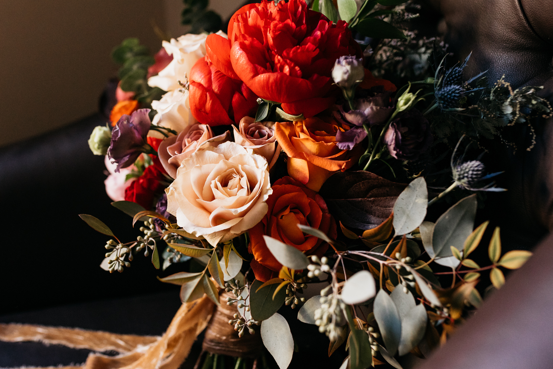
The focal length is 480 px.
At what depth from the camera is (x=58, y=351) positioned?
0.72m

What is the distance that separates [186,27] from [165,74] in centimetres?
92

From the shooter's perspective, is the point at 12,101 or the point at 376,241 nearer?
the point at 376,241

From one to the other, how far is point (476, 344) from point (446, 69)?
340 mm

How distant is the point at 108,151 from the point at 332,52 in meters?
0.24

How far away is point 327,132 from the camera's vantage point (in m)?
0.44

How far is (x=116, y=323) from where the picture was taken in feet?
2.56

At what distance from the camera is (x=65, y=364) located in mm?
696

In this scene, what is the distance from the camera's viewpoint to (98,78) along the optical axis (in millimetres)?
1400

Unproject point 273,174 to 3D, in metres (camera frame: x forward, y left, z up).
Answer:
(0.47, 0.00, 0.01)

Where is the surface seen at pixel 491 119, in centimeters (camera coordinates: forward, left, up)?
(45, -20, 6)

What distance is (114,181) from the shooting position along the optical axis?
60cm

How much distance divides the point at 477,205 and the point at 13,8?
3.93ft

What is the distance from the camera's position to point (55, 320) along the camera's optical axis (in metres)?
0.78

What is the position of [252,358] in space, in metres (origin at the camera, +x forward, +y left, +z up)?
(0.61, 0.03, -0.22)

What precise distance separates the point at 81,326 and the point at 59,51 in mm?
838

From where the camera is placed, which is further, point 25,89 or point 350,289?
point 25,89

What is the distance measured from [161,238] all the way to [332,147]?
0.21m

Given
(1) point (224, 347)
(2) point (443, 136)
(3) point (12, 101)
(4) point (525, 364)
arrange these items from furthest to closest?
1. (3) point (12, 101)
2. (1) point (224, 347)
3. (2) point (443, 136)
4. (4) point (525, 364)

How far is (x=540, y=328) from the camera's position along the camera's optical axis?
0.28 metres

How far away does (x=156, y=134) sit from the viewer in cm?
51

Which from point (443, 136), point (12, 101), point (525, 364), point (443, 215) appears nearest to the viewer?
point (525, 364)

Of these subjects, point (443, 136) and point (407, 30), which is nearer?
point (443, 136)
